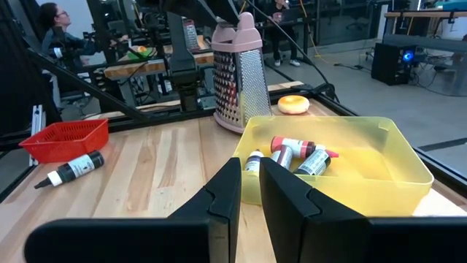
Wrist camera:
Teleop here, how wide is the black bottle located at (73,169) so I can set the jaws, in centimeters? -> 3.4
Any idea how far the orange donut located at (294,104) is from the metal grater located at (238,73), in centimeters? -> 20.1
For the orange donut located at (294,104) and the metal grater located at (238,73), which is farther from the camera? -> orange donut
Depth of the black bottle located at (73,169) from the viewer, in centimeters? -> 46.1
